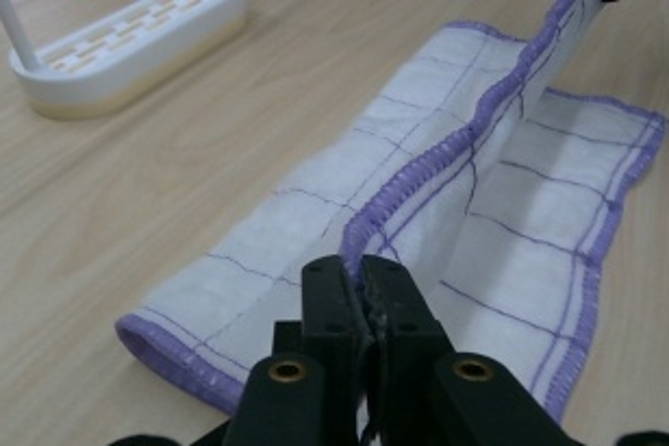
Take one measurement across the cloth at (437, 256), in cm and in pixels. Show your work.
Physical span ~ 15.4 cm
Edge pixels: (336, 144), (566, 400)
Span in the image = sqrt((566 - 336)**2 + (400 - 144)**2) = 344 px
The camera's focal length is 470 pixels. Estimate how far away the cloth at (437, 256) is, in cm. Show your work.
Depth = focal length * physical span / span in the image = 470 * 15.4 / 344 = 21.0 cm
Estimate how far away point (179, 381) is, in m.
0.17
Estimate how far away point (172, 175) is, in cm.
23.4
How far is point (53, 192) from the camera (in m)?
0.23
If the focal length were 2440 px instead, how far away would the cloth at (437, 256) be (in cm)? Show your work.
Depth = focal length * physical span / span in the image = 2440 * 15.4 / 344 = 109.2 cm
